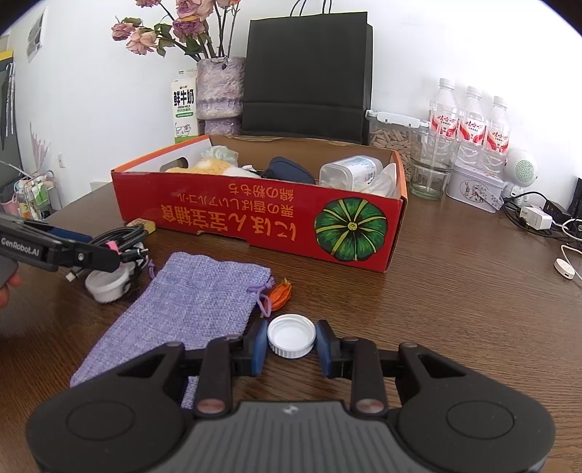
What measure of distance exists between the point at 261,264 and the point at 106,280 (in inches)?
5.39

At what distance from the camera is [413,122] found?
393 millimetres

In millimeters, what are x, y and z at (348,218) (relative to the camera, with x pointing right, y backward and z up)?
(44, -209, 35)

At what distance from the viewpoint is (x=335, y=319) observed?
0.19m

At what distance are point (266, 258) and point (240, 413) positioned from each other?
19.6 centimetres

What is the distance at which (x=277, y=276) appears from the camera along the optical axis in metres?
0.23

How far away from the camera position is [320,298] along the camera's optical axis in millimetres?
204

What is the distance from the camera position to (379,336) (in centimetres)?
17.3

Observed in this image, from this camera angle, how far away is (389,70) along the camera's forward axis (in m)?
0.44

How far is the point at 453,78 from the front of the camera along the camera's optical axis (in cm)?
39.2

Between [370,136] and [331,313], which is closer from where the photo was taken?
[331,313]

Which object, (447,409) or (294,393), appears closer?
(447,409)

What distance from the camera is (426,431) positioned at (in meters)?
0.04

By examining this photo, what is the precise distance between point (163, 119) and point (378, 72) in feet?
2.12

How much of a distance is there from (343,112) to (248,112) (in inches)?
7.96

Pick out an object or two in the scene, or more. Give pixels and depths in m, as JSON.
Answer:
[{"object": "bottle cap", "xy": [291, 335], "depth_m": 0.148}, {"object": "bottles", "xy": [469, 127], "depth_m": 0.398}]

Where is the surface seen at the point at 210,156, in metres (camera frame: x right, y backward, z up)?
(-0.128, -0.387, 0.166)

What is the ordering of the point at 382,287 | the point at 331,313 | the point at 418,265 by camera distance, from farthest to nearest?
the point at 418,265 > the point at 382,287 > the point at 331,313
